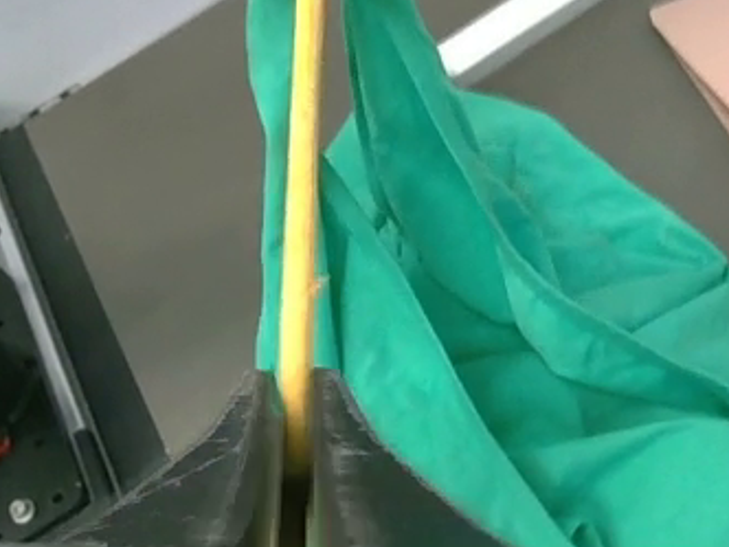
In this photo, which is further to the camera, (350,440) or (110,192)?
(110,192)

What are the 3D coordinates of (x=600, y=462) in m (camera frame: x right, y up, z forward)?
(0.095, -0.076, 0.353)

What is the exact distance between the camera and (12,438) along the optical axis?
50.0cm

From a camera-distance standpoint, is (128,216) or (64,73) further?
(64,73)

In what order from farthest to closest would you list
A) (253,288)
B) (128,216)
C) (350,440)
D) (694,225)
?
1. (128,216)
2. (253,288)
3. (694,225)
4. (350,440)

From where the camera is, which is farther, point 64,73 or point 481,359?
point 64,73

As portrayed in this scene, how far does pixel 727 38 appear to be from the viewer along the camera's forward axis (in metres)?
0.520

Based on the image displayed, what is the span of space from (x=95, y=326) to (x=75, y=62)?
11.84 inches

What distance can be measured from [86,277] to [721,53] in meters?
0.423

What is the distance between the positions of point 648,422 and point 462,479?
0.262ft

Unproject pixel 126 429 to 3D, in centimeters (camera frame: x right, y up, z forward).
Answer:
(-14.2, -9.3, 50.4)

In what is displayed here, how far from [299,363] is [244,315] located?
15.28 inches

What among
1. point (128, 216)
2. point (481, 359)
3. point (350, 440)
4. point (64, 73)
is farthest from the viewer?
point (64, 73)

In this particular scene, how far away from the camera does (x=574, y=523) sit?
0.344 meters

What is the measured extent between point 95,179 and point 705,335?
425 mm

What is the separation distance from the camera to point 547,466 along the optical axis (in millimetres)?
355

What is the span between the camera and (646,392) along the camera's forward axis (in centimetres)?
36.8

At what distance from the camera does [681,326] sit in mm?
414

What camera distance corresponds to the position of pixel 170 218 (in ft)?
1.898

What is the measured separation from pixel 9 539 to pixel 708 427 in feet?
1.194

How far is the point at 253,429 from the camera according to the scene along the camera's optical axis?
11.0 centimetres

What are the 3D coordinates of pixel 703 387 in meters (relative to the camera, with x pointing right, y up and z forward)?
(0.137, -0.046, 0.356)

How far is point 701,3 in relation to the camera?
54.6cm
